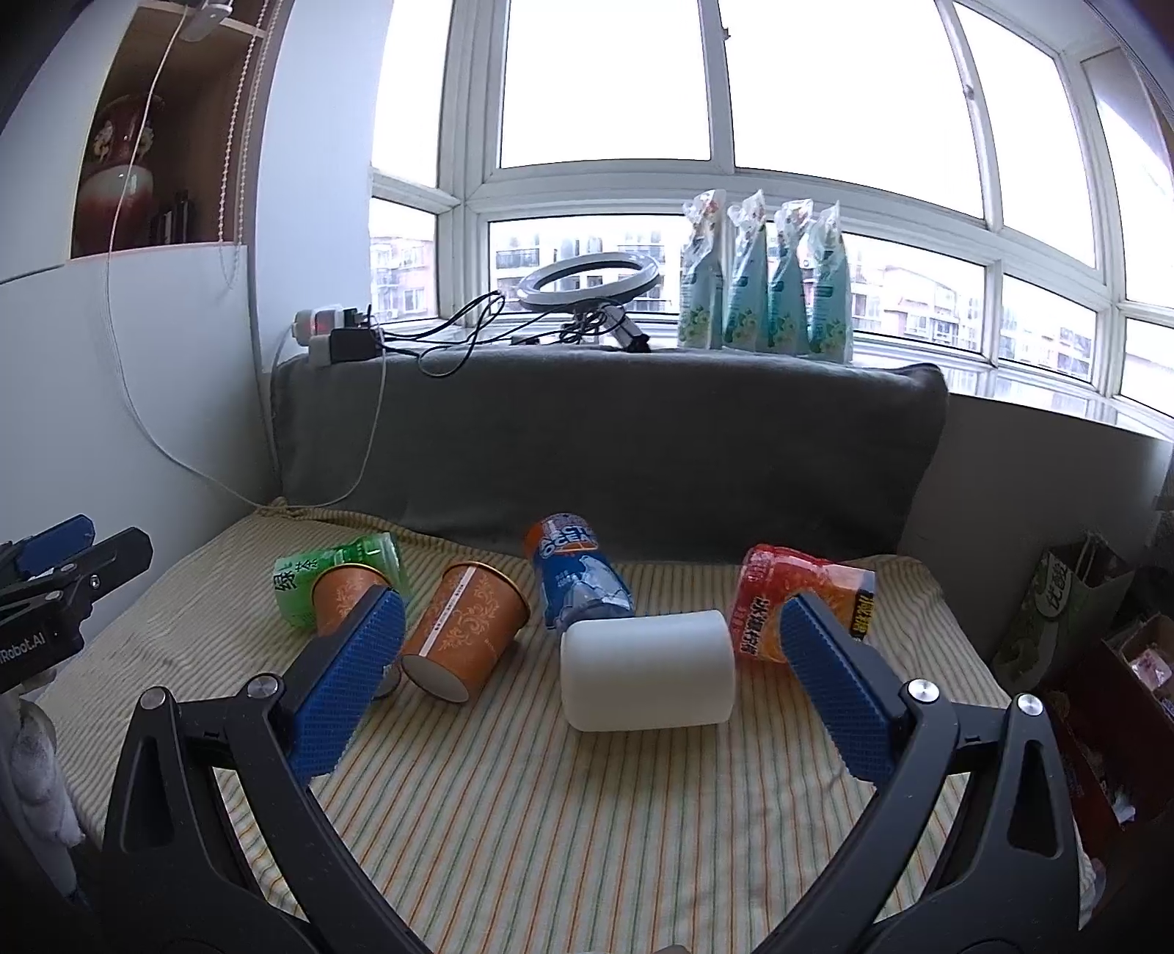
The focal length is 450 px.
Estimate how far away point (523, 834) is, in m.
0.175
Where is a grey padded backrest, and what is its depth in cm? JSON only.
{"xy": [610, 441], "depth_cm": 45.1}
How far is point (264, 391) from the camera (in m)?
0.537
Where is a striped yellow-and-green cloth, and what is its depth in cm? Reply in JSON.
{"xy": [588, 808], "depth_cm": 19.3}
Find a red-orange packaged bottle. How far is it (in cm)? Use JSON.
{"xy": [766, 590], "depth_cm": 26.8}
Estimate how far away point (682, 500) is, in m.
0.457
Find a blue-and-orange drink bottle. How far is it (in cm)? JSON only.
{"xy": [580, 573], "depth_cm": 30.8}
